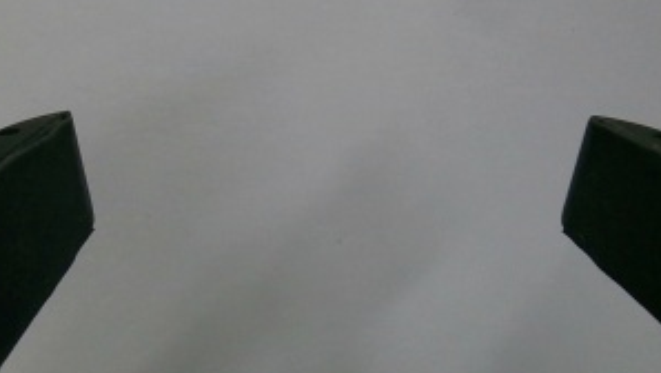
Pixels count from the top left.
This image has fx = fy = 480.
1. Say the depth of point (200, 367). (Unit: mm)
I'd estimate 144mm.
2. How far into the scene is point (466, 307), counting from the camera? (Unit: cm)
Around 16.1cm.
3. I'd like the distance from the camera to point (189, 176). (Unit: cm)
I'd say 16.9cm.
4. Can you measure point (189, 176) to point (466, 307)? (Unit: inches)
About 4.1in, straight-line.
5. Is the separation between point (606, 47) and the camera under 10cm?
No.
